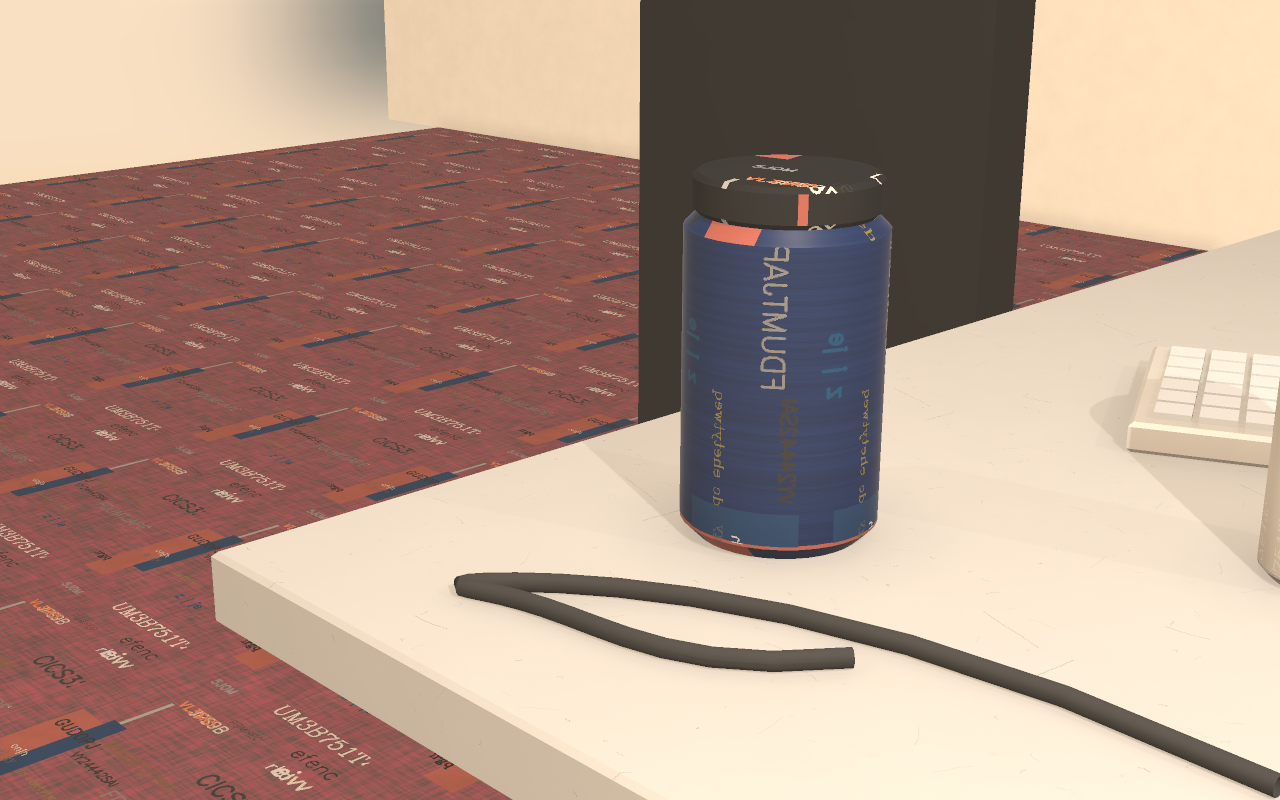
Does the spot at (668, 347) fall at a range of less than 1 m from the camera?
No.
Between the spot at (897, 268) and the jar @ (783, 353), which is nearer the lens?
The jar @ (783, 353).
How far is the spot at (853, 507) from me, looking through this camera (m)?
Roughly 0.63 m.
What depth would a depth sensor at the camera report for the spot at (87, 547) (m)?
Roughly 2.41 m.
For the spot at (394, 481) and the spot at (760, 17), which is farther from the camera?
The spot at (394, 481).
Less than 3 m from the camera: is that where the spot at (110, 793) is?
Yes.
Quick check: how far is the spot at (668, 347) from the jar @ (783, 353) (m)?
Roughly 1.75 m.
